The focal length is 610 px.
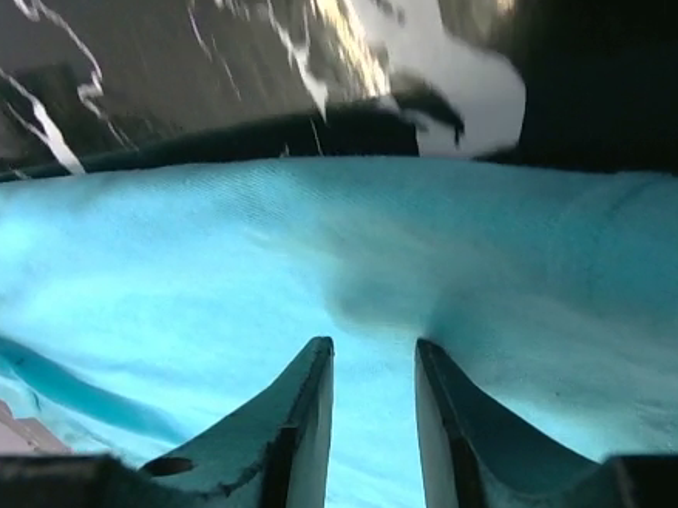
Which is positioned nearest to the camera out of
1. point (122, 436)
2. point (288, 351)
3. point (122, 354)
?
point (288, 351)

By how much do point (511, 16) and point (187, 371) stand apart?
0.191m

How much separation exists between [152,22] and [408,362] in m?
0.095

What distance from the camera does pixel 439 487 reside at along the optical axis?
0.306 ft

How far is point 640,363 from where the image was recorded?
105mm

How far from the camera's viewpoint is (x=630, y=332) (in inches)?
3.93

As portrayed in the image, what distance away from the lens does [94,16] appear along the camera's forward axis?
0.128m

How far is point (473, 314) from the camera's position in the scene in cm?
12.2

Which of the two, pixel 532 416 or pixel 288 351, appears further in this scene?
pixel 288 351

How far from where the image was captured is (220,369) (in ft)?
0.713

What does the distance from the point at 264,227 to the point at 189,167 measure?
2.5 cm

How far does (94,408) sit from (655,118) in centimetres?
32.6

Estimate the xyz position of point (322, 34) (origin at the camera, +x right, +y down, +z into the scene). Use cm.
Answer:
(-0.3, -3.6, 10.1)

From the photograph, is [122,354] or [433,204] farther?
[122,354]

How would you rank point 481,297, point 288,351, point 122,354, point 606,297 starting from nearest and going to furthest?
point 606,297, point 481,297, point 288,351, point 122,354

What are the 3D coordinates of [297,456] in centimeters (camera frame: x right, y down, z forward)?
(-0.6, 2.8, 8.3)

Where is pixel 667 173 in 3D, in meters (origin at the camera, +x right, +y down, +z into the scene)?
(0.048, -0.012, 0.084)

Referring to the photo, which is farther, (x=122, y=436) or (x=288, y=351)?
(x=122, y=436)

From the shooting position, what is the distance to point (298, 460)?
8.5 cm

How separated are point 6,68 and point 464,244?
129mm

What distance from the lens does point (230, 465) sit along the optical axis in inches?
2.83

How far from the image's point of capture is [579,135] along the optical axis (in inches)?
3.45

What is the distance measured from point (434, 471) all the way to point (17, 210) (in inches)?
7.00
